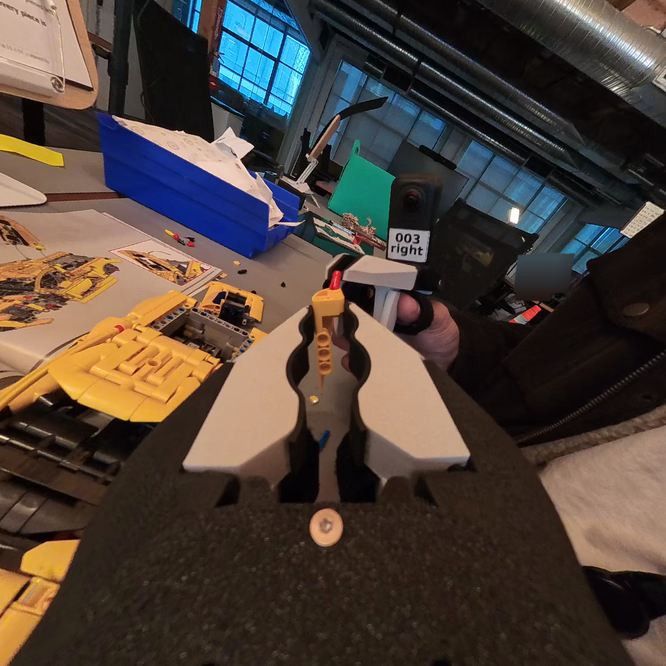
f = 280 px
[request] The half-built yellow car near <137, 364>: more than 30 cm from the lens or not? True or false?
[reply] False.
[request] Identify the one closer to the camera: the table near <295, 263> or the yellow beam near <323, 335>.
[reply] The yellow beam.
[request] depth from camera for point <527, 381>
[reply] 29.2 cm.
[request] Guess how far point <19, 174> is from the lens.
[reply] 37.5 cm.
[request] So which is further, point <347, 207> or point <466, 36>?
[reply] Point <466, 36>.
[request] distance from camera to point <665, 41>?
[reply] 232.1 cm.
